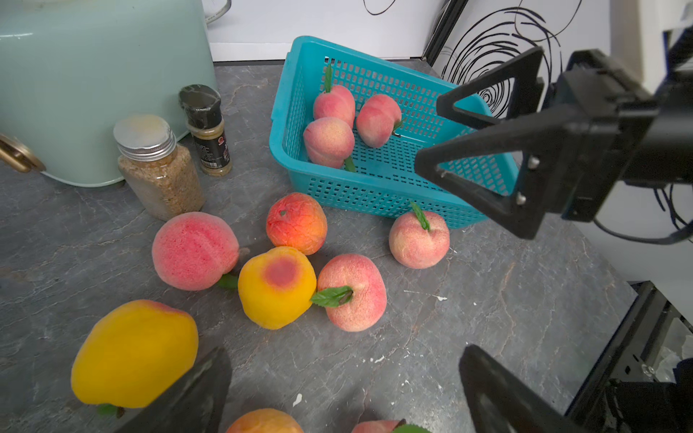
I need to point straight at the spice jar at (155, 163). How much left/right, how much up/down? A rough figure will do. left: 172 mm, up: 31 mm
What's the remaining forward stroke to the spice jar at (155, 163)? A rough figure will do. approximately 156 mm
